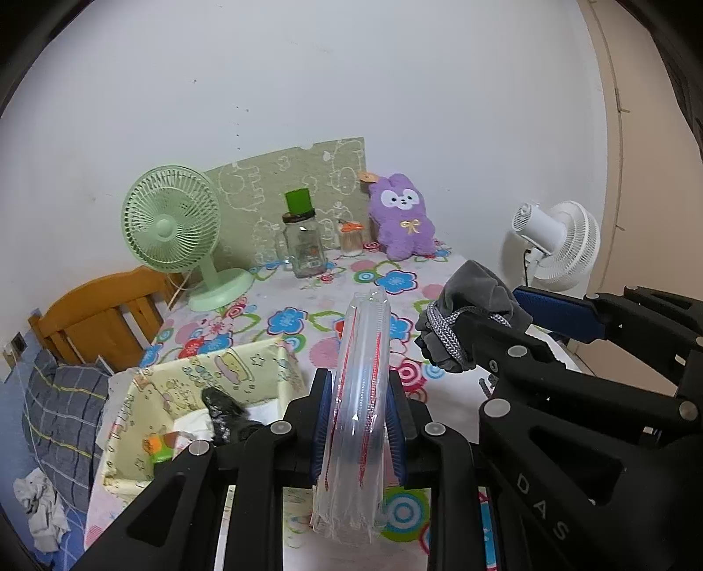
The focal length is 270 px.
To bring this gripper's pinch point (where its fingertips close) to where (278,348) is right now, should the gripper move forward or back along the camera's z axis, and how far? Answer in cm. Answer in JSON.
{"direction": "forward", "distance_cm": 12.0}

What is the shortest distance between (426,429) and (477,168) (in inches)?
31.10

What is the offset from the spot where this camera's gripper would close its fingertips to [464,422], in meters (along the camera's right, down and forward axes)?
(0.118, 0.089, 0.123)

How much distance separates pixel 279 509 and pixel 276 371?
232 millimetres

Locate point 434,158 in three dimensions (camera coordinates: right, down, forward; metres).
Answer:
(0.212, -0.394, 0.617)

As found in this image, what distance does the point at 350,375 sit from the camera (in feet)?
0.339

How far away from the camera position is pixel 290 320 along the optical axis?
45.6cm

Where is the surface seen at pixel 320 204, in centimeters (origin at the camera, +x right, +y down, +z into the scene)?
(-8.6, -25.6, 64.2)

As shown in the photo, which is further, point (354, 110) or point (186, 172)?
point (354, 110)

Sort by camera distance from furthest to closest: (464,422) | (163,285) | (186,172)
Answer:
(163,285) → (186,172) → (464,422)

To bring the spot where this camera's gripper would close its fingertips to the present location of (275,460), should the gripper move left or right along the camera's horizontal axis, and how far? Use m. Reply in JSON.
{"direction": "left", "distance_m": 0.022}

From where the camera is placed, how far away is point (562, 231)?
0.576 metres

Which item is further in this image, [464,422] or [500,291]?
[464,422]

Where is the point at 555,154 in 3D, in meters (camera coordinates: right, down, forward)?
(0.703, -0.534, 0.632)

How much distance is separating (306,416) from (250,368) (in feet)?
0.672

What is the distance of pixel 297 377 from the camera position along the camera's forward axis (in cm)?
26.7

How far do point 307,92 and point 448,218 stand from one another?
512 millimetres

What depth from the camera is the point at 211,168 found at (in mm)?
530

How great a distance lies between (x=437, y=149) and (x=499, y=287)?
0.656m

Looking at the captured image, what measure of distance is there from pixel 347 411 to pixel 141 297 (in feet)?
2.684

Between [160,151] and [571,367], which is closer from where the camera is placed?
[571,367]

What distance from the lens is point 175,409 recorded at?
0.889 feet

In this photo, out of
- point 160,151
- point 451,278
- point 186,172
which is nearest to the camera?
point 451,278

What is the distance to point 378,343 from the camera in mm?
110

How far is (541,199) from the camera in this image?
2.368 feet

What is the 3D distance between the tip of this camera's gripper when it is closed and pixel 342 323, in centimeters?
29.9

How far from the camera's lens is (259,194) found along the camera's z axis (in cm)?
59.7
